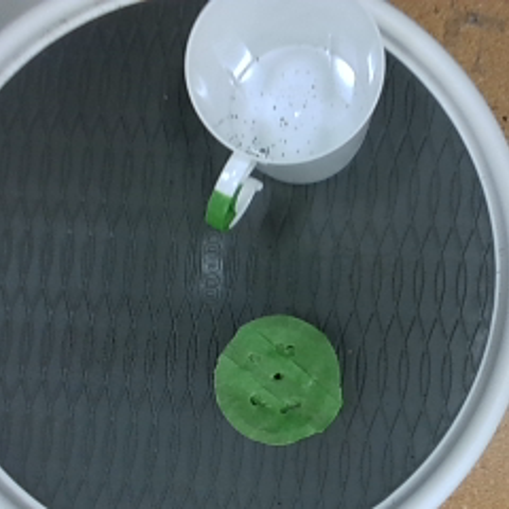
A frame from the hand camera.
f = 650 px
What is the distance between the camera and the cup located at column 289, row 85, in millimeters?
304 mm
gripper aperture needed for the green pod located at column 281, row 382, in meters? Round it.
0.05 m
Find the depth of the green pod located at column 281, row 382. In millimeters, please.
271 mm
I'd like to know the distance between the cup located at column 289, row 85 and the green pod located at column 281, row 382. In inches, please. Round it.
5 in
